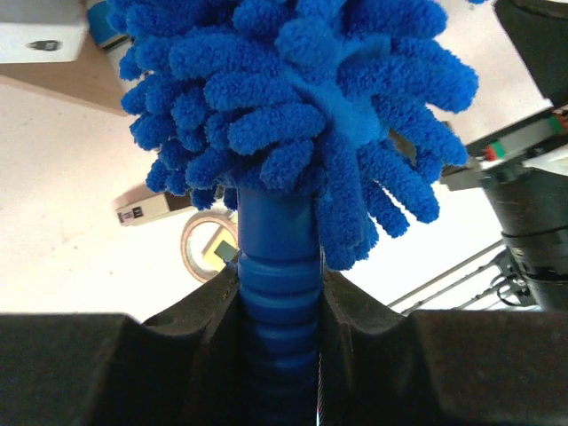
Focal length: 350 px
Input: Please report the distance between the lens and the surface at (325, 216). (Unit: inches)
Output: 3 in.
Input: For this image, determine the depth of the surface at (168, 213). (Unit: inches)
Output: 17 in.
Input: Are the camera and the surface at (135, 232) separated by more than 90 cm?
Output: No.
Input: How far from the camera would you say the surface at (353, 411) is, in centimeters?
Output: 6 cm.
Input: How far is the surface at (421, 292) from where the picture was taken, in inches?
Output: 17 in.
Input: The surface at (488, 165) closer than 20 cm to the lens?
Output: Yes.
